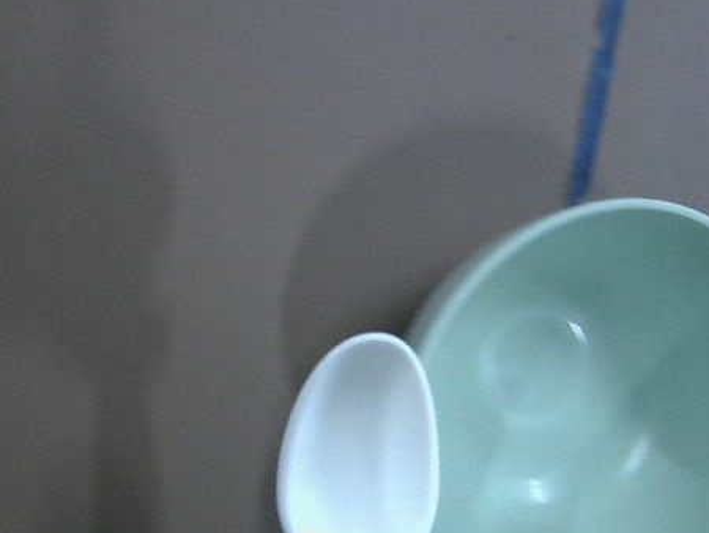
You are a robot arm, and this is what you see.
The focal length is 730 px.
Please tell me the depth of the spot at (303, 324) as seen from the camera.
About 250 mm
Please tell me the depth of the spot at (207, 16) as seen from the camera.
About 231 mm
Please tell me the depth of the spot at (155, 37) as seen from the camera.
About 227 mm
Please tell me the depth of the spot at (152, 331) as seen from the camera.
About 236 mm
